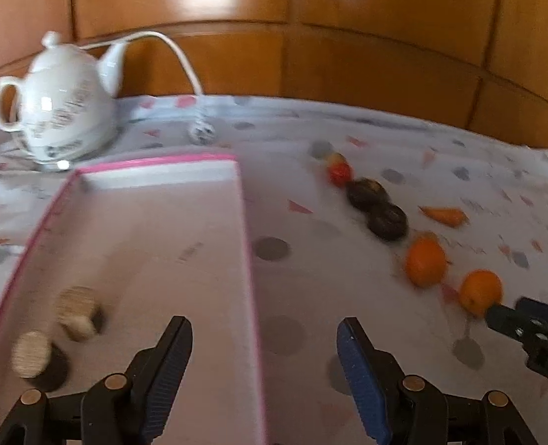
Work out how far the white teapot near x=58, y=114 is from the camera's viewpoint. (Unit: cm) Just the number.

30.1

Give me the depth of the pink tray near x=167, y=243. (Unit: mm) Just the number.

244

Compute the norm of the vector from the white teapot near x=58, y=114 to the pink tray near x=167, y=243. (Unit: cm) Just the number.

25.1

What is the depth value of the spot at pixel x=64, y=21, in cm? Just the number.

35.3

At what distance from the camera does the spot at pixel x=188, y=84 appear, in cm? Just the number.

46.8

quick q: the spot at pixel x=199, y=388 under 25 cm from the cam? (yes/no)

yes

